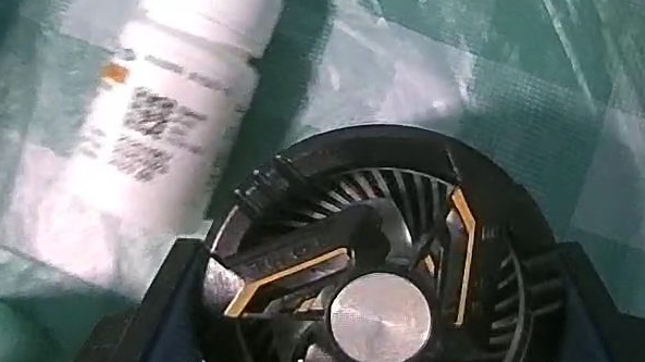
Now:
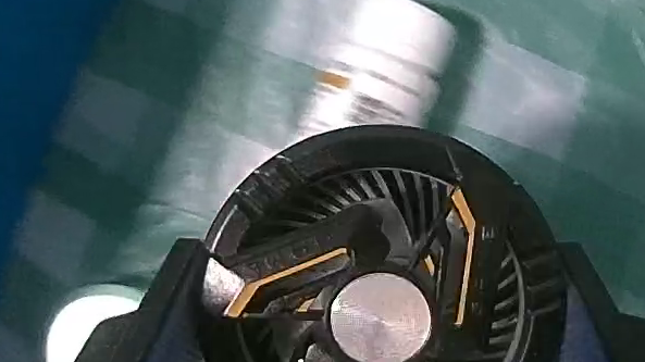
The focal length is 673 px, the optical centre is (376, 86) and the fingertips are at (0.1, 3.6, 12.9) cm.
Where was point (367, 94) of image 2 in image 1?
[146, 89]
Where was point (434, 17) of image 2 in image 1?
out of view
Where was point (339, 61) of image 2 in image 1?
[123, 45]
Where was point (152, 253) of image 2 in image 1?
out of view
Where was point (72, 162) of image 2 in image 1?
out of view
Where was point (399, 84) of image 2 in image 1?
[188, 71]
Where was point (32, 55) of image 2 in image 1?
out of view
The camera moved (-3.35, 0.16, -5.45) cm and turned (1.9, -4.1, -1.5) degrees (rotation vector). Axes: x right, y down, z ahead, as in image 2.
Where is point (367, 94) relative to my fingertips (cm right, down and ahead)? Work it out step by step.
In image 1: (146, 89)
Lens distortion: small
With the camera's turn undone = (146, 89) rotated by (-1.9, 4.1, 1.5) degrees = (198, 106)
Disparity in x = 198 - 367 = -169 px
Pixels from centre = 198 - 376 = -178 px
Depth = (focal length * move right - pixels from centre * move ahead) / disparity = (673 * (-3.35) - (-178) * (-5.45)) / (-169) = (-2254.55 - 970.1) / (-169) = -3224.65 / (-169) = 19.1 cm
Right of the camera = (x - centre x) * depth / focal length = (367 - 376) * 19.1 / 673 = -0.3 cm
Down from the camera = (y - centre y) * depth / focal length = (94 - 86) * 19.1 / 673 = 0.2 cm
Offset = (right, down, depth) - fingertips = (-0.3, 0.2, 19.1) - (0.1, 3.6, 12.9) = (-0.4, -3.4, 6.2) cm
Is that point where the fingertips would close? no
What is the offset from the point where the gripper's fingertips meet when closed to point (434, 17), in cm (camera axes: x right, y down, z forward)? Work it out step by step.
In image 1: out of view, so can't triangulate
Depth ≈ 19.4 cm
Right of the camera = (x - centre x) * depth / focal length = (434 - 376) * 19.4 / 673 = 1.7 cm
Down from the camera = (y - centre y) * depth / focal length = (17 - 86) * 19.4 / 673 = -2.0 cm
Offset = (right, down, depth) - fingertips = (1.7, -2.0, 19.4) - (0.1, 3.6, 12.9) = (1.6, -5.6, 6.5) cm
Is that point where the fingertips would close? no
